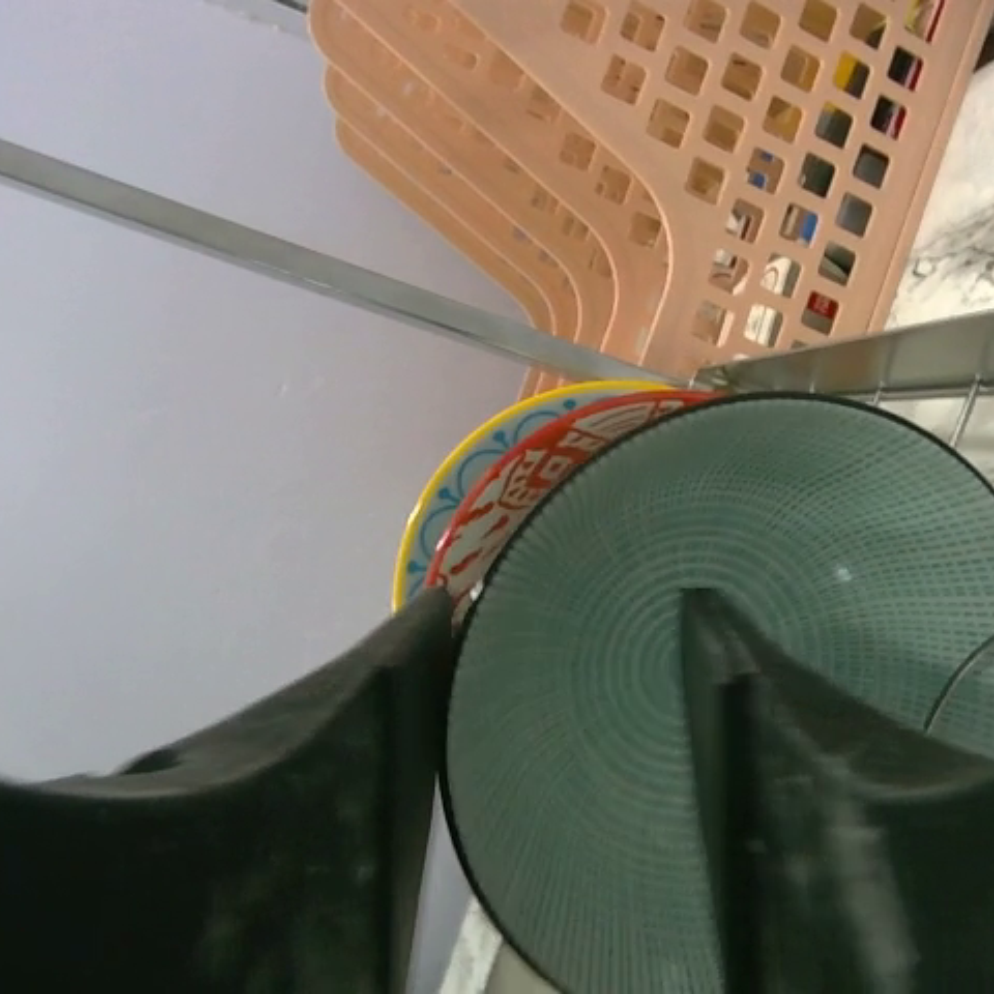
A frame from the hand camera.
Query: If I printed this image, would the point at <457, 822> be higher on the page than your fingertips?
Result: no
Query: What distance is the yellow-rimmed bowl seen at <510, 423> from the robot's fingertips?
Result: 90 millimeters
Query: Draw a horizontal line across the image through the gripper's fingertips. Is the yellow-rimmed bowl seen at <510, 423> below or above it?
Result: above
